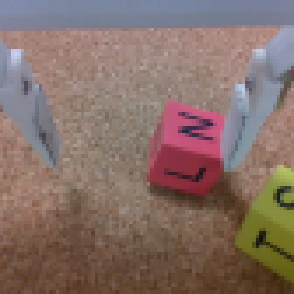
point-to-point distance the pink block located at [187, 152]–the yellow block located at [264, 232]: 2 in
